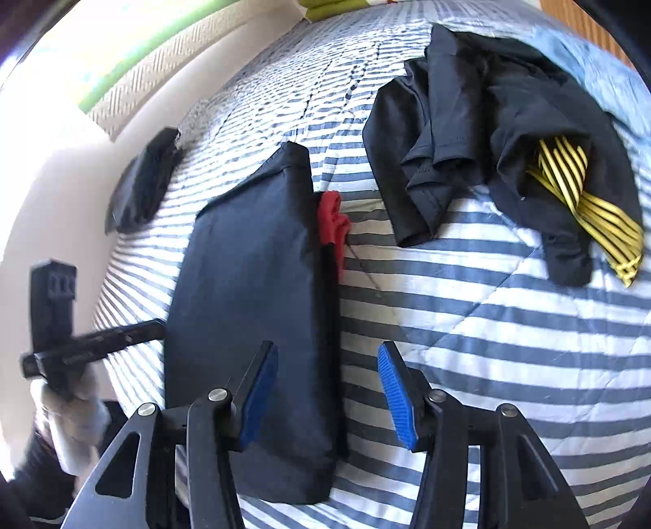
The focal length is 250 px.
Is the spot at pixel <279, 418> farther from the camera than the spot at pixel <403, 193>, or is it the other way around? Answer: the spot at pixel <403, 193>
How far is the spot at pixel <278, 292> from me, looking through this camera? Answer: 6.2 inches
Report the point-to-point distance between the spot at pixel <302, 211> and the spot at pixel <403, 193>. Answer: 3.0 inches
what is distance of the spot at pixel <302, 211> to the camera Answer: 6.7 inches
